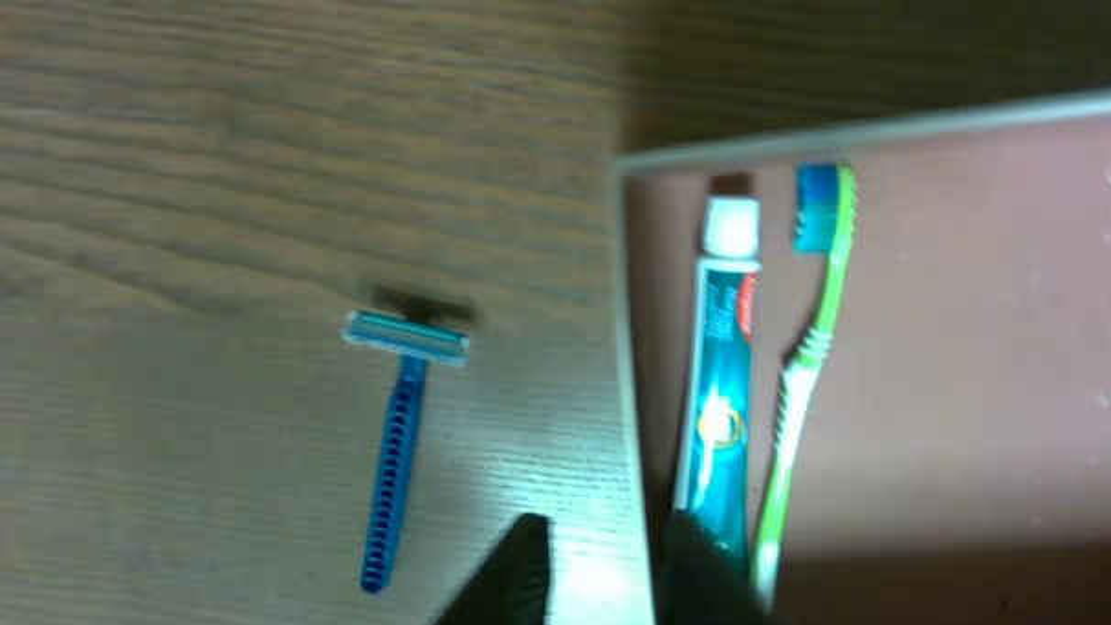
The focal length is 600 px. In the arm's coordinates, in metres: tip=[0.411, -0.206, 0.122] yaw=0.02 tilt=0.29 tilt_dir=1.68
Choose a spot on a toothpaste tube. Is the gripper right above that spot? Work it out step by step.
Toothpaste tube: pixel (715, 442)
Going straight down, the gripper lands at: (597, 363)
Error right in the picture ≈ 0.042 m
Error up in the picture ≈ -0.023 m
Picture right, in the arm's axes = (cos(yaw), sin(yaw)) = (cos(0.02), sin(0.02)) = (1.000, 0.020)
Picture up, in the arm's axes = (-sin(yaw), cos(yaw)) = (-0.020, 1.000)
Move = error right · picture right + error up · picture up = 0.042 · (1.000, 0.020) + (-0.023) · (-0.020, 1.000) = (0.042, -0.022) m
Goal = tip + move = (0.411, -0.206) + (0.042, -0.022) = (0.453, -0.228) m
Length of the move = √(0.042² + (-0.022)²) = 0.047 m
Lined up (within 0.02 m)? 0.047 ≥ 0.02, so no
